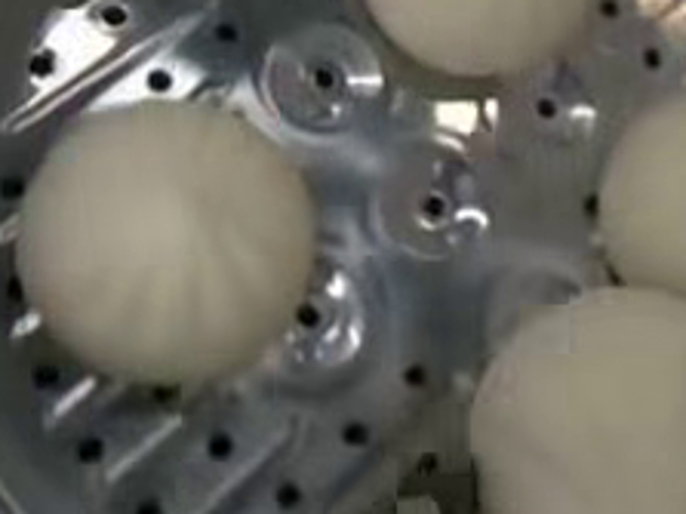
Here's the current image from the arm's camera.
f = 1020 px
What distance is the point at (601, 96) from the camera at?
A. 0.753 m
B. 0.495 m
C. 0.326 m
C. 0.326 m

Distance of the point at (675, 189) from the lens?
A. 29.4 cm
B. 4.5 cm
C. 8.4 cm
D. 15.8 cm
A. 29.4 cm

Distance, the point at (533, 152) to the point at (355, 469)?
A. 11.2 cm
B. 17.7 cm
A. 11.2 cm

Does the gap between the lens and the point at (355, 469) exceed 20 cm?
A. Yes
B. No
A. Yes

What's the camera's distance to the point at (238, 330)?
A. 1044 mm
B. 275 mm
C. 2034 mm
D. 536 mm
B. 275 mm

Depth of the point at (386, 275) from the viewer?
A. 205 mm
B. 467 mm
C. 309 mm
C. 309 mm

